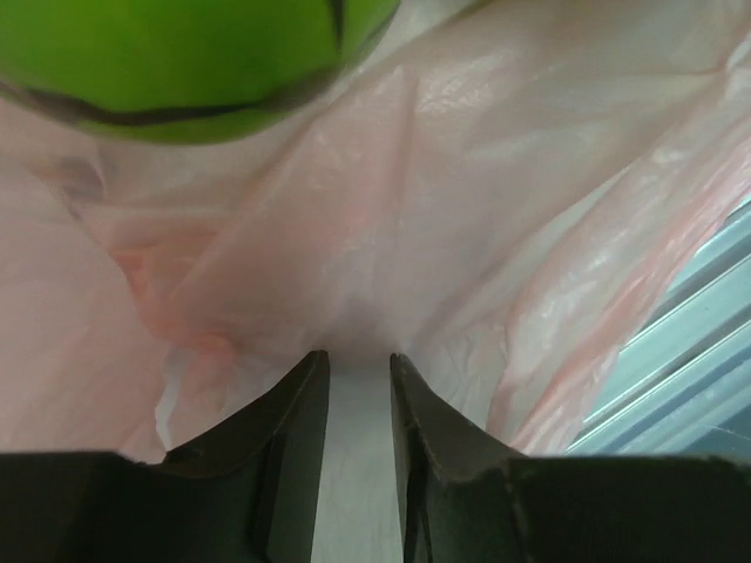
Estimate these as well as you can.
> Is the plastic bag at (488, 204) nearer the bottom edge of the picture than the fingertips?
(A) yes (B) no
B
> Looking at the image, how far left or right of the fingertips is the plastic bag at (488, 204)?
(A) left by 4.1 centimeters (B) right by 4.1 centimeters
B
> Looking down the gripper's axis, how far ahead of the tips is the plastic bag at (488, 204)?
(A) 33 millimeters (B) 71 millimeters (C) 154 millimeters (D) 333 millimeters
A
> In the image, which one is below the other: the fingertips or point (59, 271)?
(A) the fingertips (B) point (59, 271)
A
